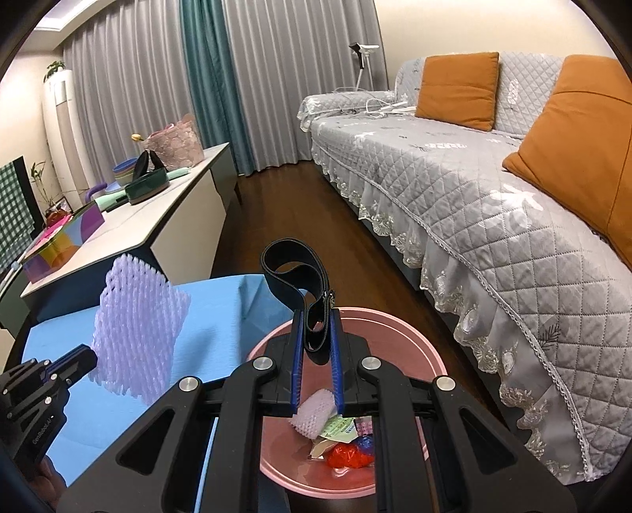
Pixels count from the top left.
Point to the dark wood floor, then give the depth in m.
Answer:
column 299, row 220, 1.185m
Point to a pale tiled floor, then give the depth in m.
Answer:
Not in view.
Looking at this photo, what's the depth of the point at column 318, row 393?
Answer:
About 0.376m.
